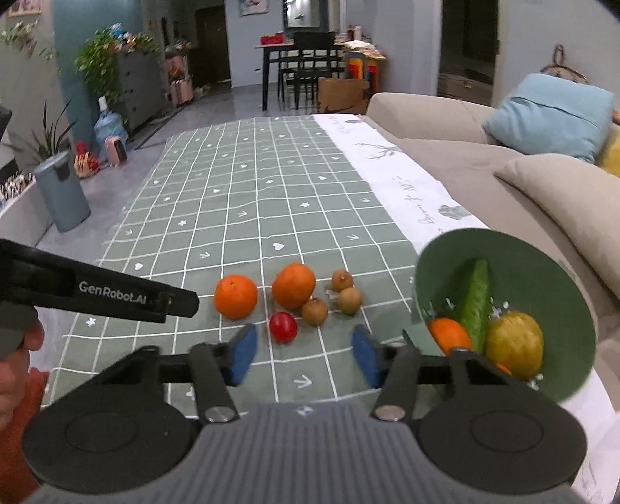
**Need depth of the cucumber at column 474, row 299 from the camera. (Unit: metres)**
Around 0.232 m.

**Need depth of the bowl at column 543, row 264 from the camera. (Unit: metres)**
Around 0.234 m.

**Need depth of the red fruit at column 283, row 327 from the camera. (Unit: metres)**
Around 0.259 m.

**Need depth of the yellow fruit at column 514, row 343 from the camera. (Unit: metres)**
Around 0.190 m.

